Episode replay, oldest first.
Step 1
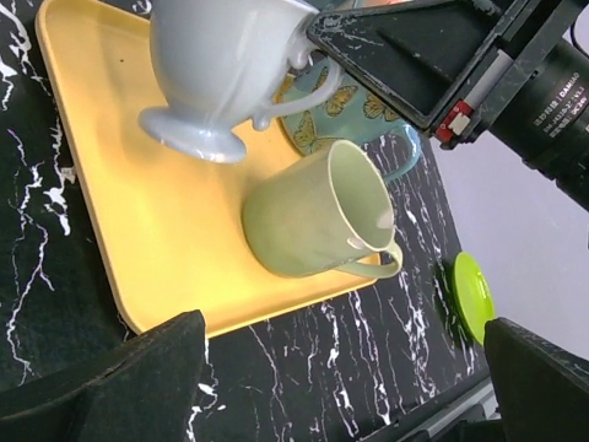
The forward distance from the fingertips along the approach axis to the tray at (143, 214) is 132mm.
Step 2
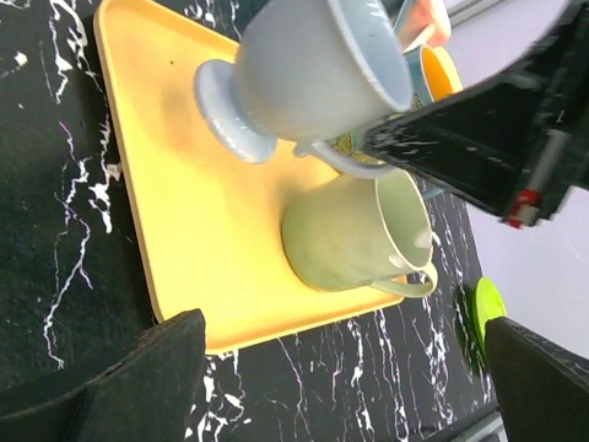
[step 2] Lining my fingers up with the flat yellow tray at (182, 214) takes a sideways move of 102mm left.
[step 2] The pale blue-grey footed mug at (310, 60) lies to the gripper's left.
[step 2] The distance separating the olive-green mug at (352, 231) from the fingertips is 173mm.
